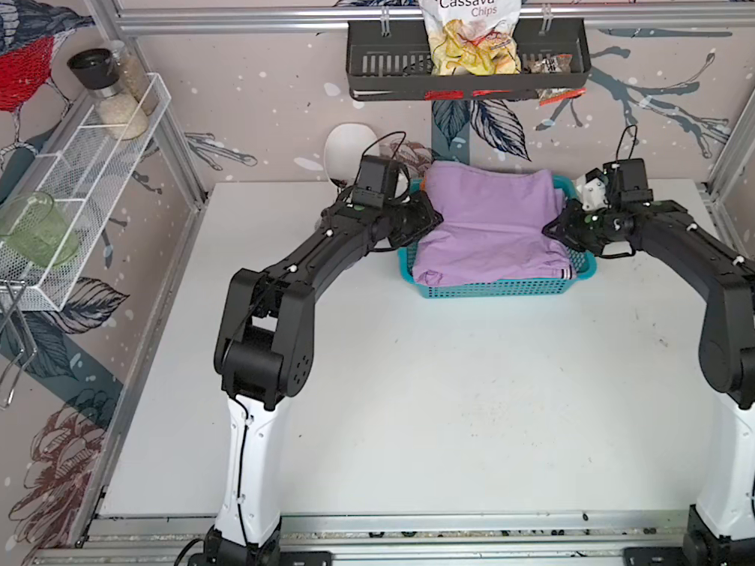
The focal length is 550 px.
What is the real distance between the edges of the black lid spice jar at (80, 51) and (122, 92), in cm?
8.1
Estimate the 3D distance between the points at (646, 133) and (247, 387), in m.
0.985
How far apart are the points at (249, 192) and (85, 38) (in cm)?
43.5
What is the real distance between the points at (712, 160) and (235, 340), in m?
1.105
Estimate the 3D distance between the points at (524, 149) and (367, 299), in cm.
49.4
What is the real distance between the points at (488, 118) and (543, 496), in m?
0.734
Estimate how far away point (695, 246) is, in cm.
66.1
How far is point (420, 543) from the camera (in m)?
0.800
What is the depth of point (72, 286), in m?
0.687
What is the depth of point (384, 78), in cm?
94.4
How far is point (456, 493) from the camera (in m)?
0.837
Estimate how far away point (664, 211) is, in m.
0.757
